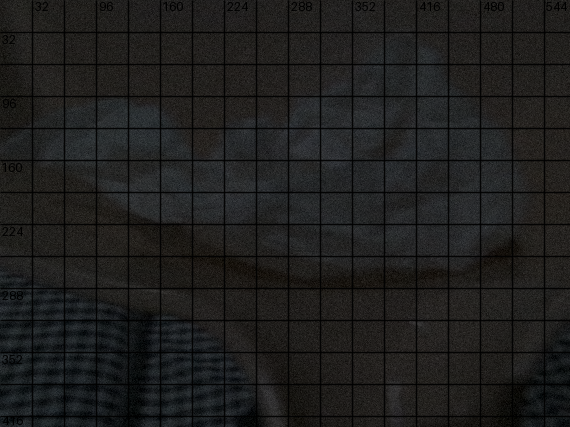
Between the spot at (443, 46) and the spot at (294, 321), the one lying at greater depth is the spot at (443, 46).
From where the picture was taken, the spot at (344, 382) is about 7.8 centimeters away.
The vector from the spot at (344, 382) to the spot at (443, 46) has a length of 10.7 centimeters.
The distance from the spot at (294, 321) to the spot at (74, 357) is 59.9 centimeters.
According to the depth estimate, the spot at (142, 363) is 73.0 centimeters from the camera.
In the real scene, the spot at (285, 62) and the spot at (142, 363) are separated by 62.8 centimeters, point to point.
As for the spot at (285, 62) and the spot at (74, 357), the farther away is the spot at (74, 357).
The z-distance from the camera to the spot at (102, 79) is 17.4 centimeters.
